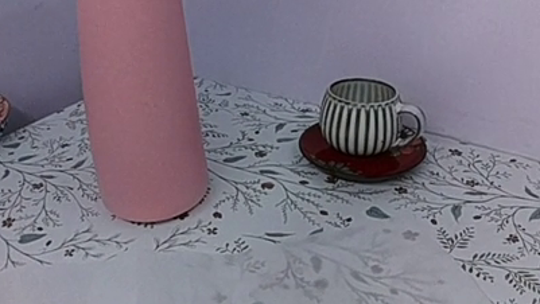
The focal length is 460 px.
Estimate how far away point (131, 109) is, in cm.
38.0
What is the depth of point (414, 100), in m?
0.635
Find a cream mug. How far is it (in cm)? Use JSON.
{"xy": [362, 110], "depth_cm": 51.7}
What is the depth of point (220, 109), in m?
0.699
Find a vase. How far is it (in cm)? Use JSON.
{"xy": [135, 58], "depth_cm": 36.4}
